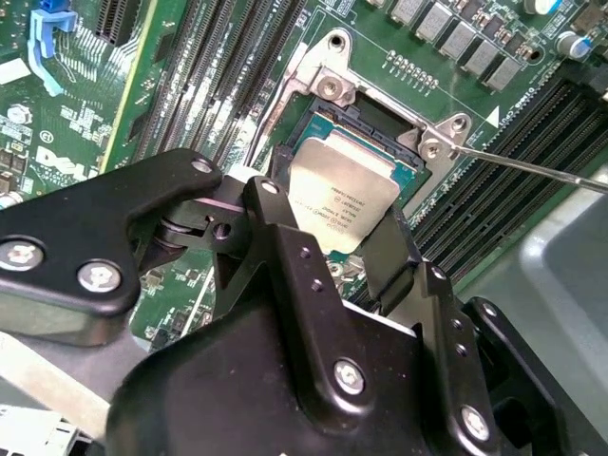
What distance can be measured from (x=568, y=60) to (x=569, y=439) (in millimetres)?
119

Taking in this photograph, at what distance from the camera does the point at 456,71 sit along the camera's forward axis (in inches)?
5.25

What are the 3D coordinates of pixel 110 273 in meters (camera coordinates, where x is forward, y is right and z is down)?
(0.063, -0.032, 0.008)

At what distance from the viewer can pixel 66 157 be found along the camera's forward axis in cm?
15.5

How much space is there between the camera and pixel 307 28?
0.414ft

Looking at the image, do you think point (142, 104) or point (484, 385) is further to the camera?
point (142, 104)

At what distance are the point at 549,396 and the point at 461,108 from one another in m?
0.099

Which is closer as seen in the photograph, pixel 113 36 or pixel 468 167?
pixel 113 36

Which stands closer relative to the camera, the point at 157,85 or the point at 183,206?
the point at 183,206

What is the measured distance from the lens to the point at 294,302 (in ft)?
0.236

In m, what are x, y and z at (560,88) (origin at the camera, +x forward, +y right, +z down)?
(0.132, 0.092, -0.049)

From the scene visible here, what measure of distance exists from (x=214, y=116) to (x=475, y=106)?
0.099 m

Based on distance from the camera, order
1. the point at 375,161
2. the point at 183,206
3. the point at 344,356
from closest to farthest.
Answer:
the point at 344,356 → the point at 183,206 → the point at 375,161

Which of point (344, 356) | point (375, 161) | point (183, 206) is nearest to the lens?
point (344, 356)

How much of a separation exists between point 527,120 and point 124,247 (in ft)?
0.466

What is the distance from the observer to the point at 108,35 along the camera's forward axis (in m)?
0.121

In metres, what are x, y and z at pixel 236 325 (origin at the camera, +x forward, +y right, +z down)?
(0.068, -0.012, 0.018)

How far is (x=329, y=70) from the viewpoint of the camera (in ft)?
0.427

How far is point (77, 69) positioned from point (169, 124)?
37mm

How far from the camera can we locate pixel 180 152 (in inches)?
4.21

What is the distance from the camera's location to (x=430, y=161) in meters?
0.146

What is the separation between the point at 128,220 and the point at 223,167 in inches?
3.21

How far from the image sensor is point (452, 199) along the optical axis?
0.157 metres
